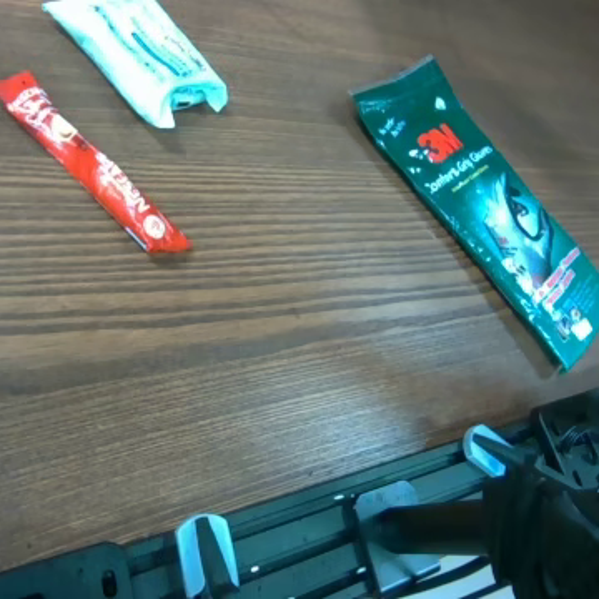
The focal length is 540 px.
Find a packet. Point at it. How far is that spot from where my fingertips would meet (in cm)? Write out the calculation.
Where the fingertips would meet: pixel (235, 492), depth ≈ 9.5 cm
Packet: pixel (536, 267), depth ≈ 46.1 cm
Forward = object depth - fingertip depth = 46.1 - 9.5 = 36.6 cm
Right of the fingertips ≈ 25.4 cm
Down from the fingertips ≈ -6.3 cm
Straight-line distance = √(forward² + right² + down²) = √(36.6² + 25.4² + (-6.3)²) = 45.0 cm
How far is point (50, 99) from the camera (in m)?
0.355
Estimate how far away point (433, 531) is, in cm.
27.0
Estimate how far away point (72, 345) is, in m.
0.299
